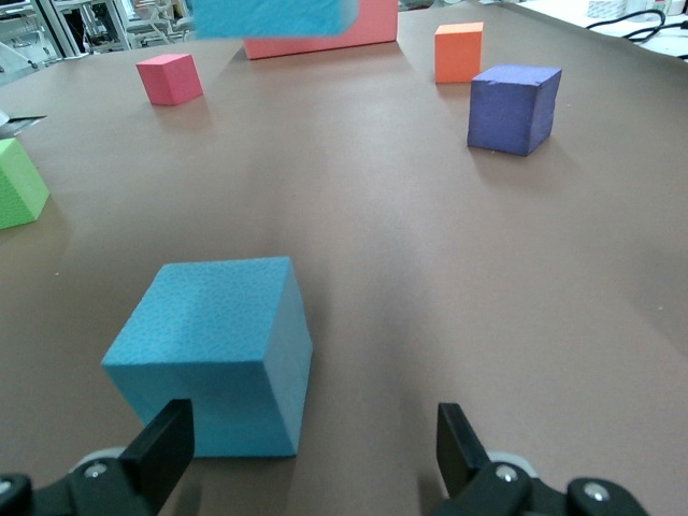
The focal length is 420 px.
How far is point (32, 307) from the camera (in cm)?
28.0
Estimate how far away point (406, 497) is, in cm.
16.0
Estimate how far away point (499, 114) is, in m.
0.37
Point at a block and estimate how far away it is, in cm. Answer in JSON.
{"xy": [216, 335], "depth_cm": 15.2}
